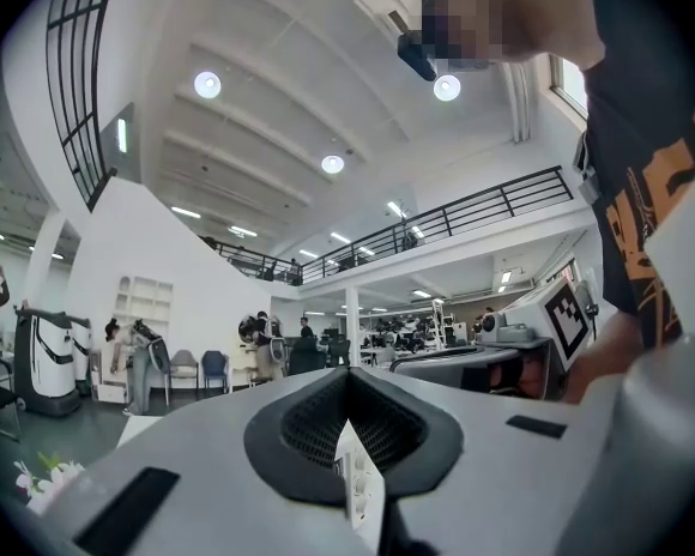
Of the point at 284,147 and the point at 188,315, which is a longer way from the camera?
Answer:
The point at 284,147.
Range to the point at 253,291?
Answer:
Approx. 3.47 m.
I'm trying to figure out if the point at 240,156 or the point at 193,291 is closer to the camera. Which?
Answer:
The point at 193,291.
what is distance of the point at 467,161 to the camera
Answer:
Approx. 3.30 m.
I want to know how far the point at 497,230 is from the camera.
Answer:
Approx. 2.51 m.
